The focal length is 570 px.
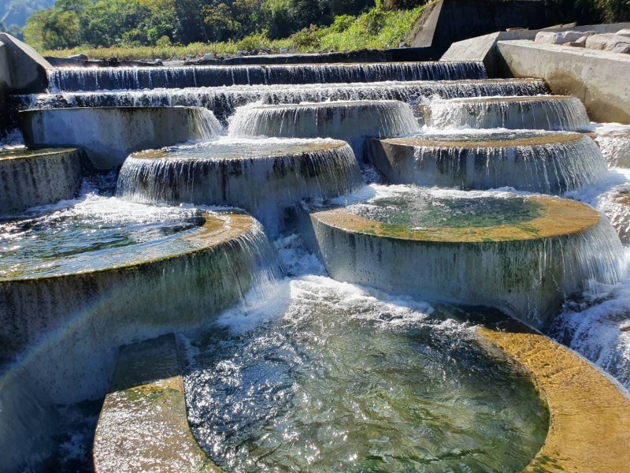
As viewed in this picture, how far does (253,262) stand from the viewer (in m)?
5.11

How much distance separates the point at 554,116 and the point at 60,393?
7791 mm

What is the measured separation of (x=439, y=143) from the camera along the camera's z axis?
7.38 m

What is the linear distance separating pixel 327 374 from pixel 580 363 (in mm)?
1668

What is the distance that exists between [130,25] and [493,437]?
42.4 metres

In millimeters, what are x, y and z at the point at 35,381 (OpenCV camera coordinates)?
(-1901, 981, 3859)

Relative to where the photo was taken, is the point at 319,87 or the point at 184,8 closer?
the point at 319,87

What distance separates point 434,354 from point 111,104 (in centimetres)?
716

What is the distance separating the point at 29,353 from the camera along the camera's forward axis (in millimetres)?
3914

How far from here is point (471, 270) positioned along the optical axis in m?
4.66

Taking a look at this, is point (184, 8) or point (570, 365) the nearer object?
point (570, 365)

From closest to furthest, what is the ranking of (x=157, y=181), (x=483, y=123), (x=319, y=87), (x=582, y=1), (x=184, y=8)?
(x=157, y=181) → (x=483, y=123) → (x=319, y=87) → (x=582, y=1) → (x=184, y=8)

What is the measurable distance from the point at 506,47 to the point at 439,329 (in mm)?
9280

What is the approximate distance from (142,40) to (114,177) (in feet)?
106

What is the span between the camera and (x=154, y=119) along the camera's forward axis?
7.92 metres

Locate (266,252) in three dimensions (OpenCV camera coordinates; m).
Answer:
(-0.46, 0.15, 5.43)

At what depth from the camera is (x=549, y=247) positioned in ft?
15.3

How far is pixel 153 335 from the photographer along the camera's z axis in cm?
430

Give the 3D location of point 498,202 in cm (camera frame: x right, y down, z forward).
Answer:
(198, -37, 615)

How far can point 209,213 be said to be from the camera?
593 cm

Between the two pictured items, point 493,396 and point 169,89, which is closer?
point 493,396

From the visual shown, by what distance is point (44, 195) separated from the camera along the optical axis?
21.9ft

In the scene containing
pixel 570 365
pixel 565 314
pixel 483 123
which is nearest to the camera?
pixel 570 365
